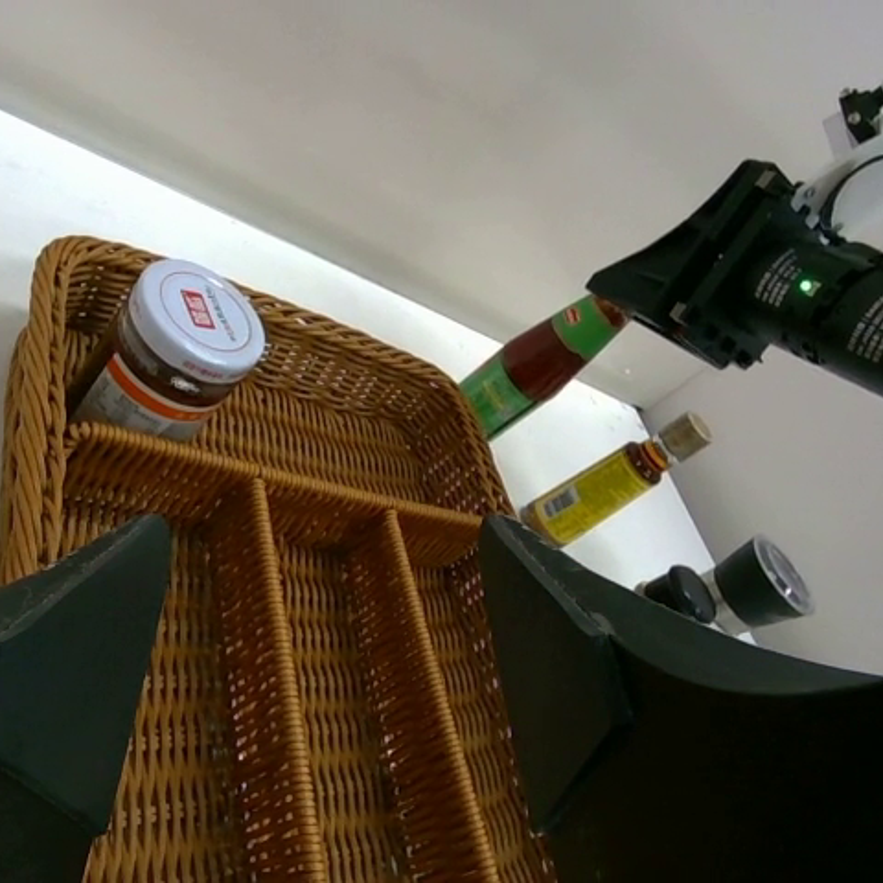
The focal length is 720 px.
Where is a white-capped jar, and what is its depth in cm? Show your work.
Pixel: (186, 339)
Endpoints: (111, 325), (224, 397)
Apparent size = sqrt((224 - 111)^2 + (397 - 325)^2) = 134 px
Actual size ≈ 5.7 cm
Distance = focal length * actual size / apparent size = 720 * 5.7 / 134 = 30.6 cm
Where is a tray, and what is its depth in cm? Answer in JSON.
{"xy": [322, 740], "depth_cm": 34.0}
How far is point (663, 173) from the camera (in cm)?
64.2
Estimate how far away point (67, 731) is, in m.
0.098
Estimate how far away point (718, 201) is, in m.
0.407
